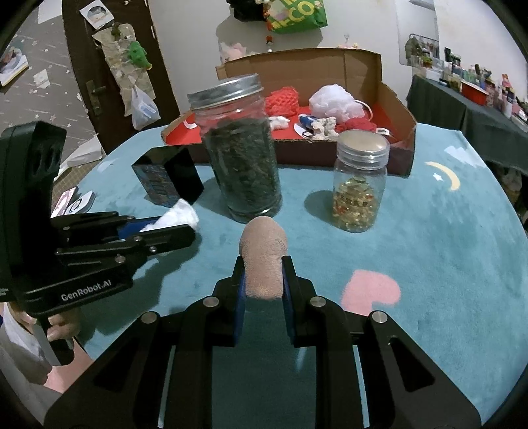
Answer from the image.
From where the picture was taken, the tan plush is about 104 mm away.
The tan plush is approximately 22 mm in width.
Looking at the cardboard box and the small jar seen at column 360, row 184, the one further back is the cardboard box.
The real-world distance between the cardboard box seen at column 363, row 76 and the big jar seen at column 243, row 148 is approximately 370 mm.
